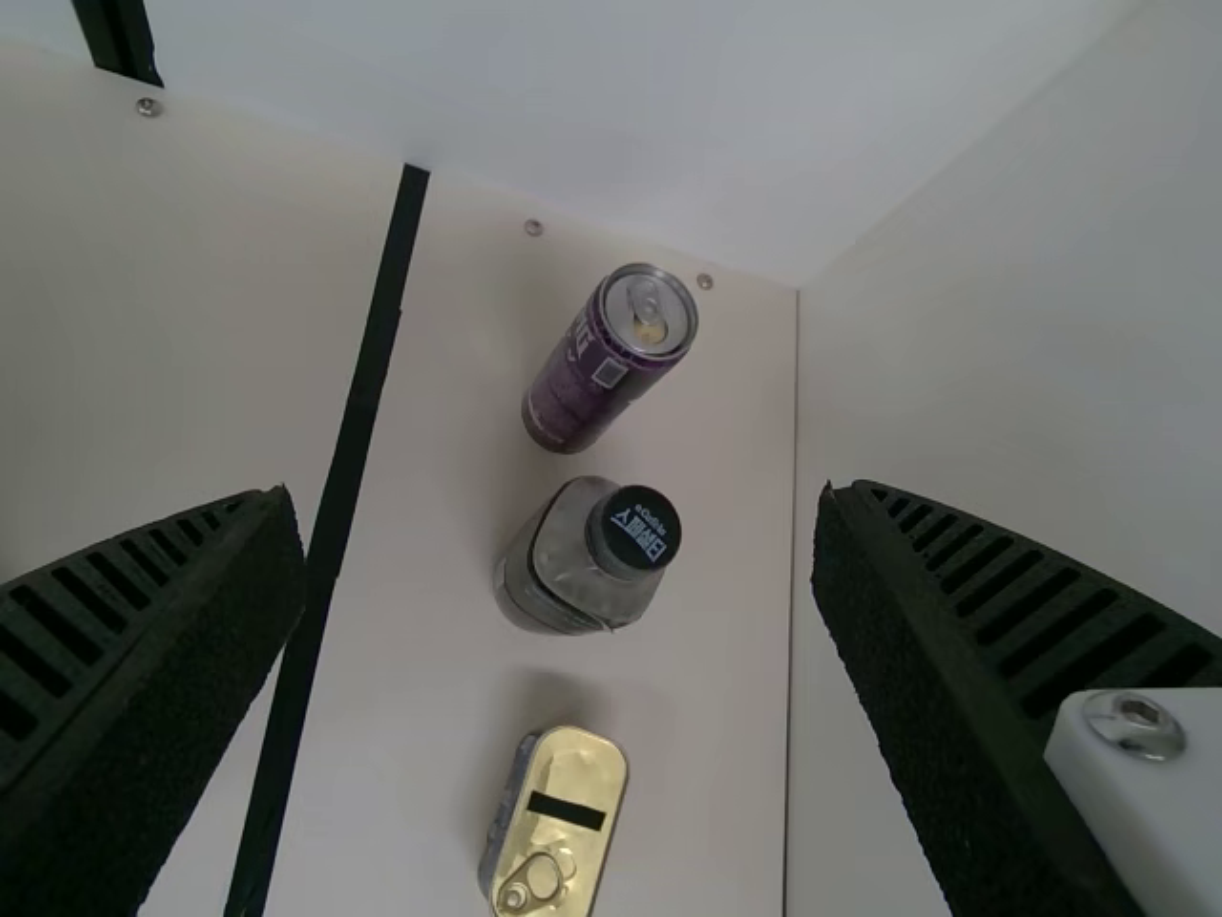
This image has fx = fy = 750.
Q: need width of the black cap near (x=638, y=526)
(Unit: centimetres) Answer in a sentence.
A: The real-world width of the black cap near (x=638, y=526) is close to 3.8 cm.
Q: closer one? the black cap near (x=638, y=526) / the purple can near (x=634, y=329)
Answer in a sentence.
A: In the comparison between the black cap near (x=638, y=526) and the purple can near (x=634, y=329), the closer to the camera is the black cap.
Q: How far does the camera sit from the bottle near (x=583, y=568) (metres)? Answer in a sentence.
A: From the viewpoint of this photo, the bottle near (x=583, y=568) is 0.339 m away.
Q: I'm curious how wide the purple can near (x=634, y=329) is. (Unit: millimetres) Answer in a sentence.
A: The purple can near (x=634, y=329) is approximately 52 mm in width.
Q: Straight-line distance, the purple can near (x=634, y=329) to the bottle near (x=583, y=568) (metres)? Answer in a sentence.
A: The straight-line distance between the purple can near (x=634, y=329) and the bottle near (x=583, y=568) is 0.121 m.
